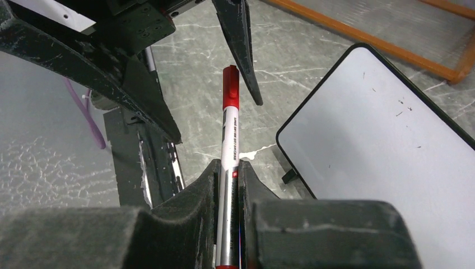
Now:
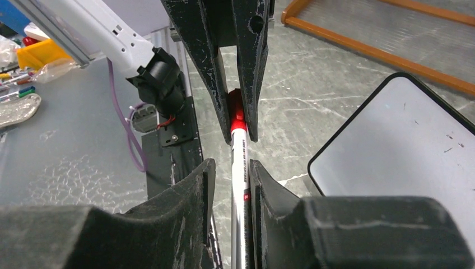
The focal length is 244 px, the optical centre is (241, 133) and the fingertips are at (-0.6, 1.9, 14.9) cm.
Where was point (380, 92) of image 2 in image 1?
[342, 62]
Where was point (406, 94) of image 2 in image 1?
[366, 64]
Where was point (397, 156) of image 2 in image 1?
[357, 122]
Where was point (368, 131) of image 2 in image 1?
[331, 101]
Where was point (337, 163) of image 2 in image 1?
[302, 133]
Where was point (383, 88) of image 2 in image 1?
[345, 58]
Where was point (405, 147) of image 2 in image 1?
[364, 113]
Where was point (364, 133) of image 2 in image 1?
[327, 102]
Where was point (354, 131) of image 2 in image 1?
[319, 100]
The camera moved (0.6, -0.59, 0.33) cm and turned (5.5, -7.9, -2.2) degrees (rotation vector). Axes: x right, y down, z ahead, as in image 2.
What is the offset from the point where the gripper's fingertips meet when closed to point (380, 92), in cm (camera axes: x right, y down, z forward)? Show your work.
In image 1: (342, 62)
Lens distortion: small
With the camera's turn undone = (342, 62) rotated by (-5.5, 7.9, 2.2) degrees = (384, 87)
Parallax in y = 87 - 92 = -5 px, too small to triangulate
Estimated depth ≈ 29.5 cm
Right of the camera = (x - centre x) × depth / focal length = (380 - 241) × 29.5 / 244 = 16.8 cm
Down from the camera = (y - centre y) × depth / focal length = (92 - 133) × 29.5 / 244 = -5.0 cm
From the fingertips = (right, down, depth) - fingertips = (16.8, -5.0, 29.5) - (-0.6, 1.9, 14.9) = (17.4, -6.9, 14.6) cm
Between the fingers? no
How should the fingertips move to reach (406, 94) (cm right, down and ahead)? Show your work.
In image 1: (366, 64)
Lens distortion: small
With the camera's turn undone = (366, 64) rotated by (-5.5, 7.9, 2.2) degrees = (411, 90)
Parallax in x = 411 - 406 = 5 px, too small to triangulate
Estimated depth ≈ 27.0 cm
Right of the camera ≈ 18.5 cm
Down from the camera ≈ -4.4 cm
From the fingertips = (right, down, depth) - fingertips = (18.5, -4.4, 27.0) - (-0.6, 1.9, 14.9) = (19.1, -6.3, 12.1) cm
Between the fingers? no
